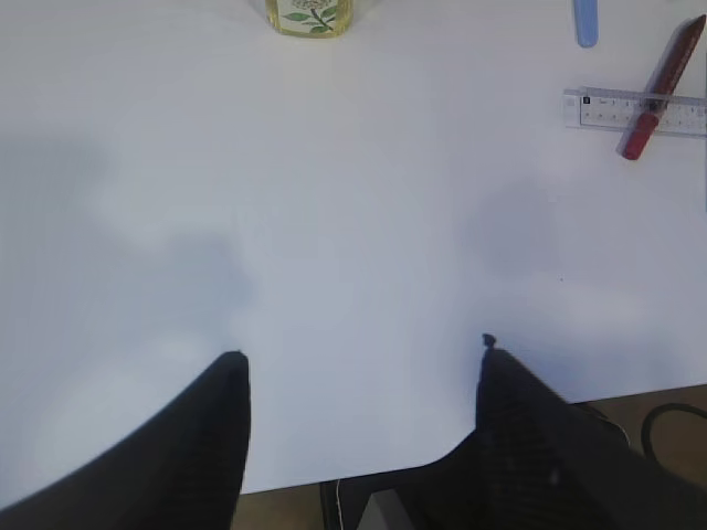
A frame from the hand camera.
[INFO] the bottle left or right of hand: Left
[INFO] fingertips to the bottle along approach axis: 299 millimetres
